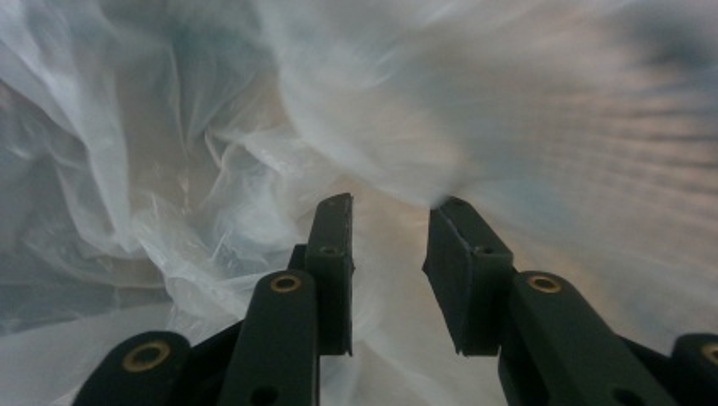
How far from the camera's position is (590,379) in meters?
0.049

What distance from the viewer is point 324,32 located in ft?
0.466

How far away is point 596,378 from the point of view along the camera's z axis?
0.160 ft

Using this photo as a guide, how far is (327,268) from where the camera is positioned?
0.077 meters

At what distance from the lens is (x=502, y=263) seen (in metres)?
0.076
